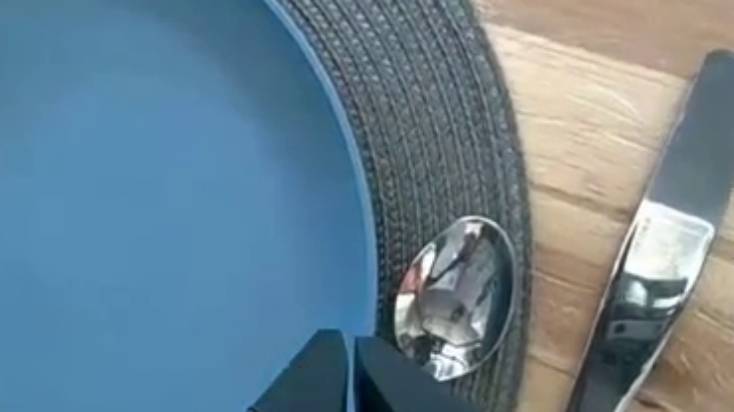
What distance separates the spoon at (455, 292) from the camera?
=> Approx. 19.5 cm
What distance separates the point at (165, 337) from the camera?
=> Approx. 22.7 cm
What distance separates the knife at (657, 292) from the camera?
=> Approx. 19.4 cm
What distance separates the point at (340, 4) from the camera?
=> Approx. 22.1 cm
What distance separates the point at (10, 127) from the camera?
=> Approx. 24.9 cm
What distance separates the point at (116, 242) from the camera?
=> Approx. 23.5 cm
